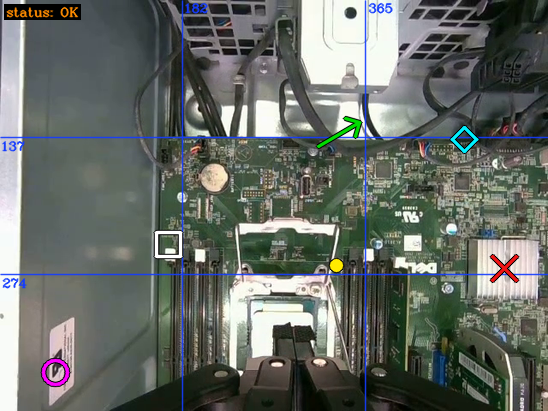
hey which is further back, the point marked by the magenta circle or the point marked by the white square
the point marked by the white square

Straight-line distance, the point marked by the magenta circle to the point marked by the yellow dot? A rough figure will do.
178 mm

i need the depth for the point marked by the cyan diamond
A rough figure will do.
262 mm

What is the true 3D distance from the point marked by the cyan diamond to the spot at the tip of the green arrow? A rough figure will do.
83 mm

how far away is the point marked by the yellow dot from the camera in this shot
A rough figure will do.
249 mm

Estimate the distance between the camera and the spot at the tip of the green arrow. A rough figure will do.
262 mm

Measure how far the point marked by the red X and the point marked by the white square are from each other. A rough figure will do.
243 mm

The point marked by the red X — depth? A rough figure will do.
239 mm

